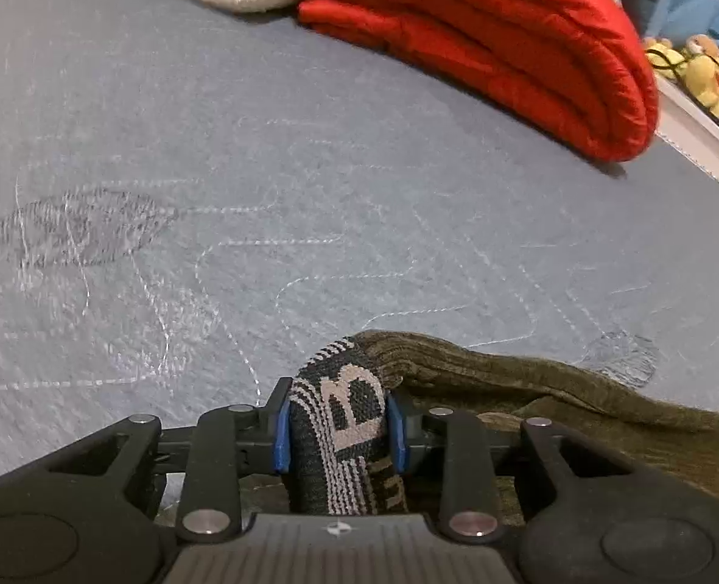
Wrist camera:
Operator: Please compute the straight-line distance between pixel (85, 346) and pixel (215, 83). Give it in mm. Number only.
Robot: 321
Operator: Please compute the straight-line distance between pixel (649, 106) and pixel (252, 266). Give it in mm. Number only.
Robot: 619
Operator: Please compute the straight-line distance between pixel (159, 40) and pixel (254, 350). Give it in mm. Number only.
Robot: 431
